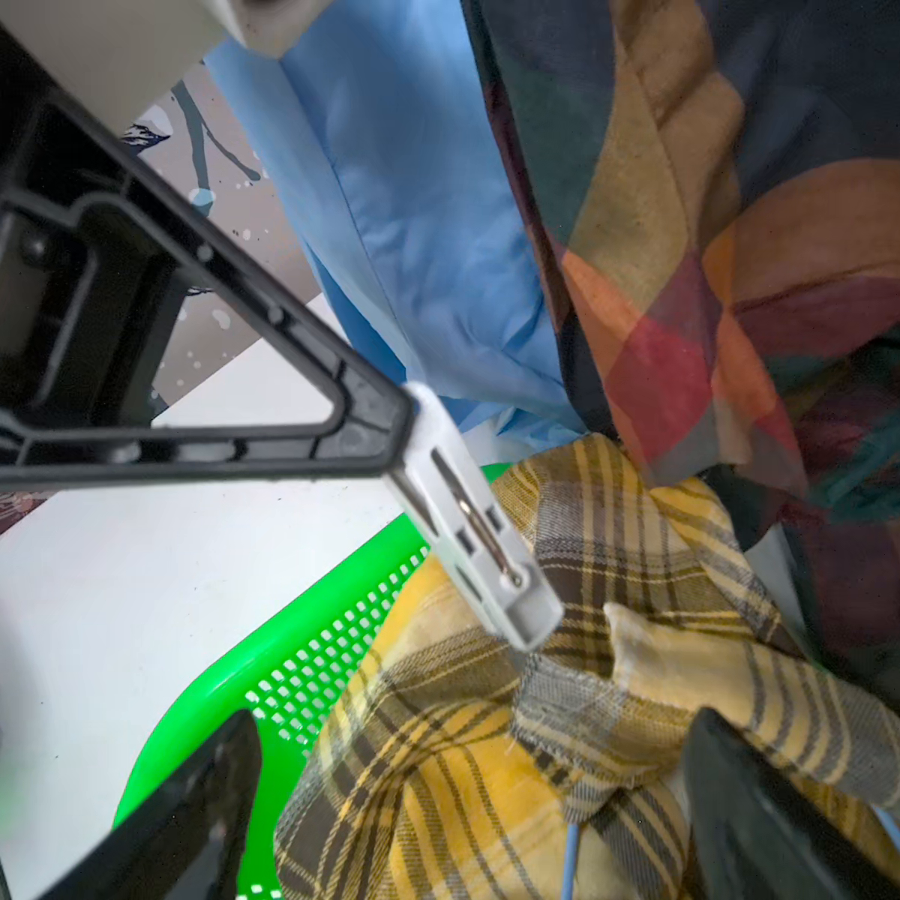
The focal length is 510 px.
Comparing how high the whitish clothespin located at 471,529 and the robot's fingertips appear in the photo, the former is higher.
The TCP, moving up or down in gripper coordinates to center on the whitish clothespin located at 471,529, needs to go 2.8 centimeters up.
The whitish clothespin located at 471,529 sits 3.5 centimeters from the gripper's fingertips.
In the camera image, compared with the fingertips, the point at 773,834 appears lower.
